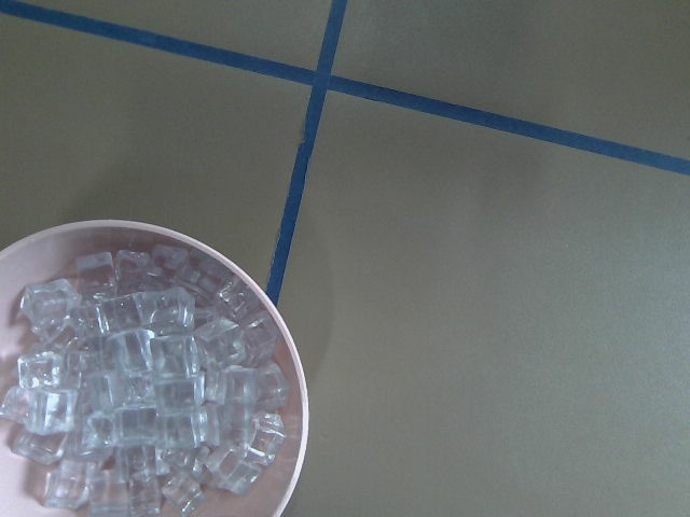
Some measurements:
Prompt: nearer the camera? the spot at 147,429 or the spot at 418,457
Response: the spot at 147,429

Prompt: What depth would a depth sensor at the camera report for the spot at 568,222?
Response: 13.9 in

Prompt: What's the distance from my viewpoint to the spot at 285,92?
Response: 13.6 in

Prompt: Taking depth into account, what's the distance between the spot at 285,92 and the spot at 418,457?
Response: 10.9 in

